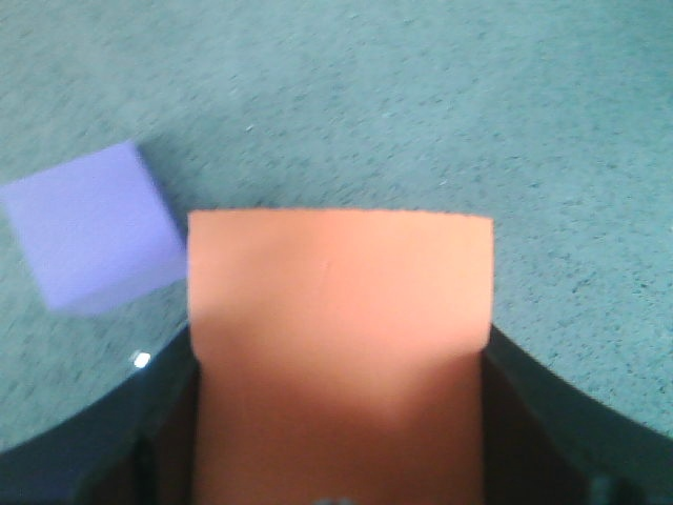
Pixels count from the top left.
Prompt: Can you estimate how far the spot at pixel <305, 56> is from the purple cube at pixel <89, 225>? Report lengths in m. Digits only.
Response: 0.172

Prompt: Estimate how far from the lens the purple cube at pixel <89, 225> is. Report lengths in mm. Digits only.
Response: 230

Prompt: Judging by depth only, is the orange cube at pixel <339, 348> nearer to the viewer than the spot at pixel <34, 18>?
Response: yep

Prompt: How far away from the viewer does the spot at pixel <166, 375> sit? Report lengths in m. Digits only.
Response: 0.088

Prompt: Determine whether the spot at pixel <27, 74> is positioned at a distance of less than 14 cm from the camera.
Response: nope

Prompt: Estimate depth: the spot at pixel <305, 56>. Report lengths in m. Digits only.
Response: 0.329

